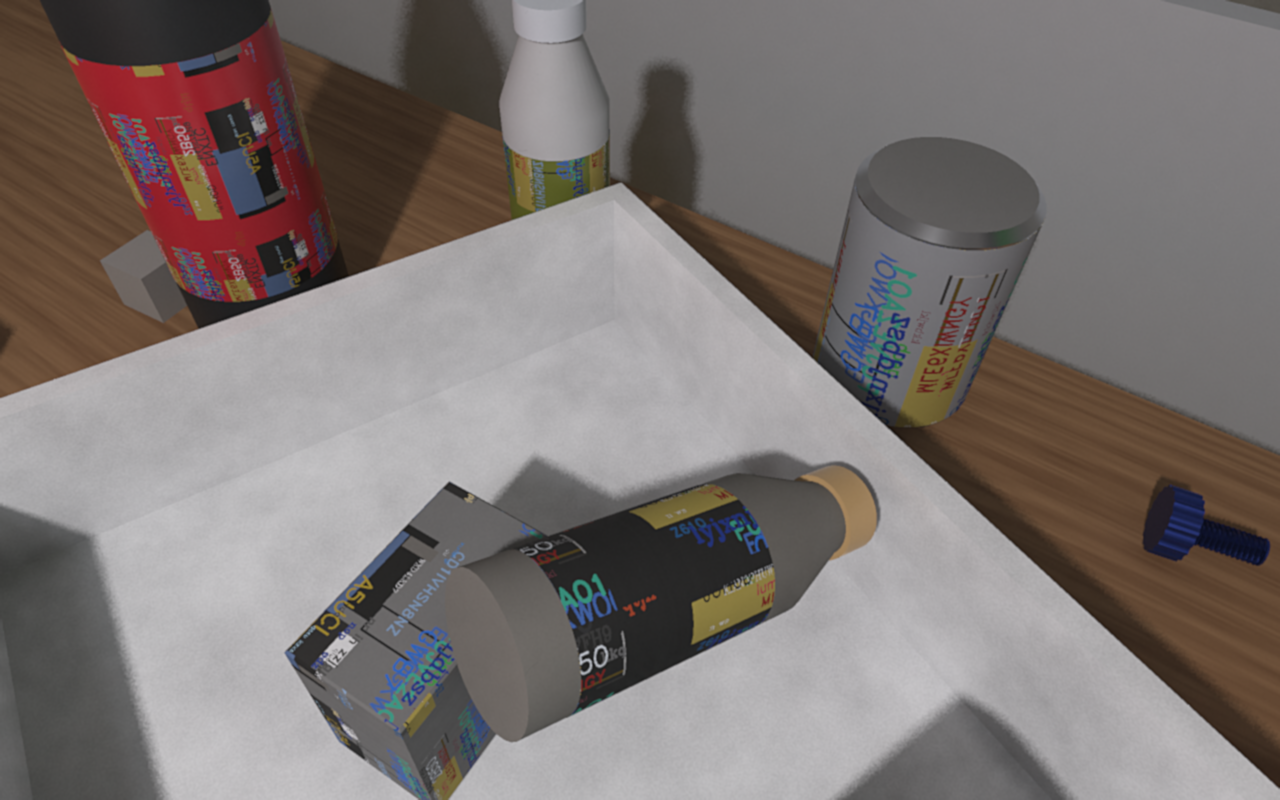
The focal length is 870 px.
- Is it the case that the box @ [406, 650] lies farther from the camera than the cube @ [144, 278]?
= no
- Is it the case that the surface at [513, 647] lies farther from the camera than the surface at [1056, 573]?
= no
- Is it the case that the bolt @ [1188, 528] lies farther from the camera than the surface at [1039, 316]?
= no
